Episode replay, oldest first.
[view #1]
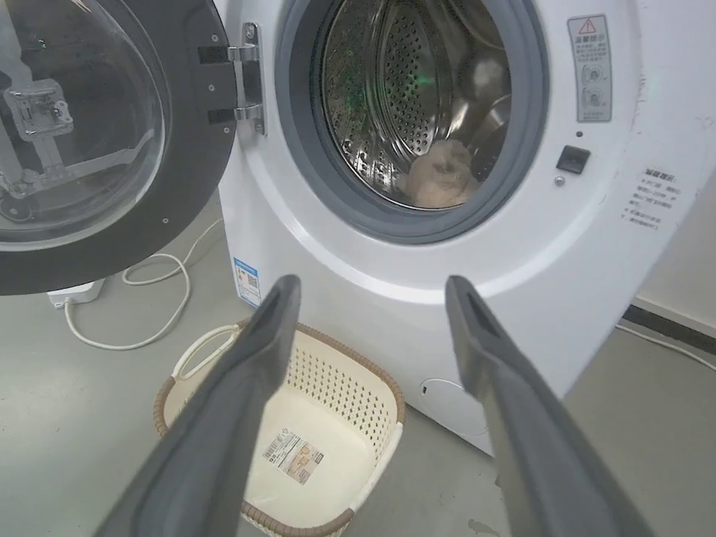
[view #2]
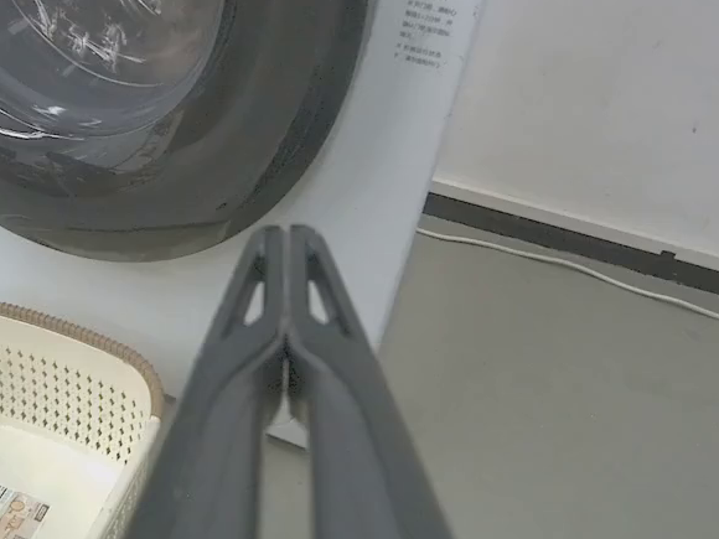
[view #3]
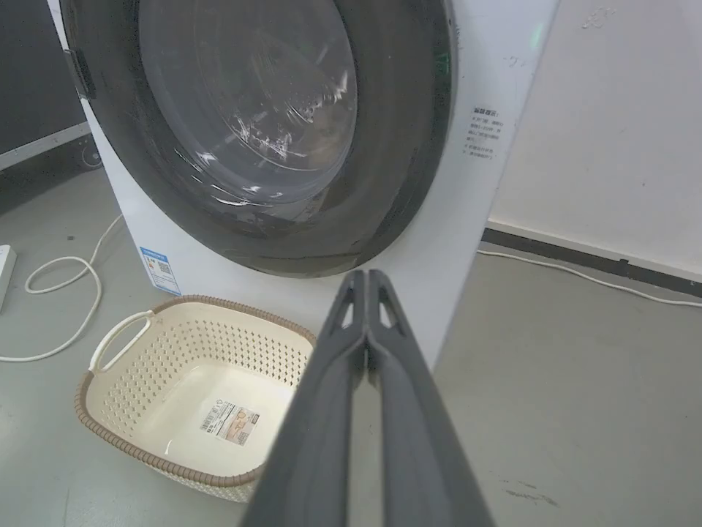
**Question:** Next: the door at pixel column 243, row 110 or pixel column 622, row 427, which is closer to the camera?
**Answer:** The door at pixel column 243, row 110.

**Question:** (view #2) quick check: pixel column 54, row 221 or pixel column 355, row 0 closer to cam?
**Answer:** Pixel column 355, row 0.

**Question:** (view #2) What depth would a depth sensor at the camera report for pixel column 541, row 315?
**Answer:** 945 millimetres.

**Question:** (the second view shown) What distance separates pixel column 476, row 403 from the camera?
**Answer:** 792 millimetres.

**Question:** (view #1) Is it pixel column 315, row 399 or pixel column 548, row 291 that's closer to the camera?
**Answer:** Pixel column 548, row 291.

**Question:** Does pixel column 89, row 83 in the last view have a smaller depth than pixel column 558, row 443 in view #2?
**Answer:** Yes.

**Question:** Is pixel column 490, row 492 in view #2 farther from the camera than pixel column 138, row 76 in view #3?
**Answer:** Yes.

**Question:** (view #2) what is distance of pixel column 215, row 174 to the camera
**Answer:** 407 millimetres.

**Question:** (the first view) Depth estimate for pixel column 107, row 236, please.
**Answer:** 471 millimetres.

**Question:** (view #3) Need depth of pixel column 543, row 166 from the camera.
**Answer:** 838 millimetres.

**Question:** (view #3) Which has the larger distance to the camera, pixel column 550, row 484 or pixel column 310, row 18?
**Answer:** Pixel column 550, row 484.

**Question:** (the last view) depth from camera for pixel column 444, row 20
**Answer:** 260 millimetres.

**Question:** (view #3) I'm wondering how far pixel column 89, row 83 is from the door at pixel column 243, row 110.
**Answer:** 201 millimetres.

